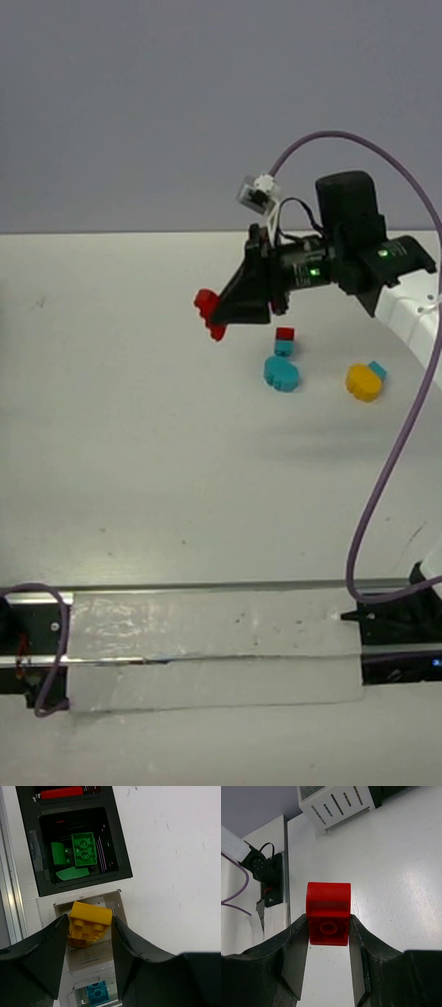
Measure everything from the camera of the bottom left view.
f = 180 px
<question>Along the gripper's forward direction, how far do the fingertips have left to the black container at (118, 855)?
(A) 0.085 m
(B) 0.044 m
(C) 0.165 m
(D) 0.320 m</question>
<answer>A</answer>
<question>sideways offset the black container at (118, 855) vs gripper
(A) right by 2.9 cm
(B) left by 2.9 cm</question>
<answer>A</answer>
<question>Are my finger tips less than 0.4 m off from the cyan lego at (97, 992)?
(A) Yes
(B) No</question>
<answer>A</answer>
